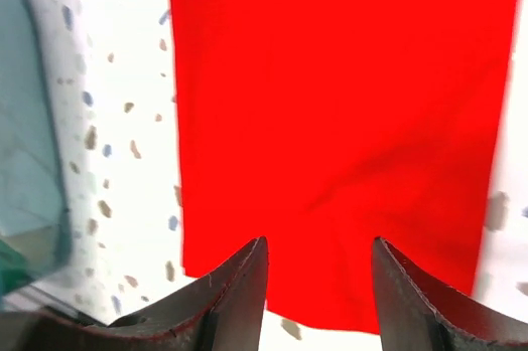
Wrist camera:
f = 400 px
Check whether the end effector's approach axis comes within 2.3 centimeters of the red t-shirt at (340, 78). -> Yes
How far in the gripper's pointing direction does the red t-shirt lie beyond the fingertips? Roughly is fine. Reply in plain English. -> Only counting the approach direction, the red t-shirt is forward of the fingertip plane by 11 centimeters.
